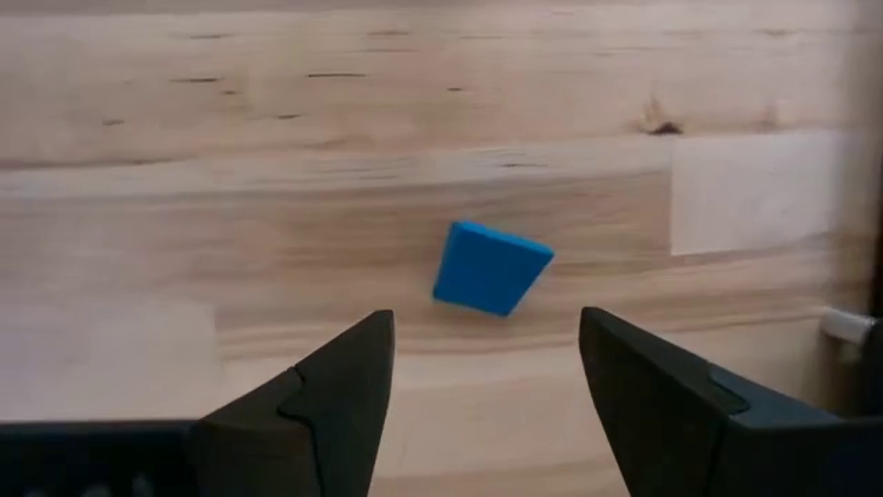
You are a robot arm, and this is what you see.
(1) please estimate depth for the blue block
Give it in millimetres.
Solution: In camera coordinates, the blue block has a depth of 149 millimetres.
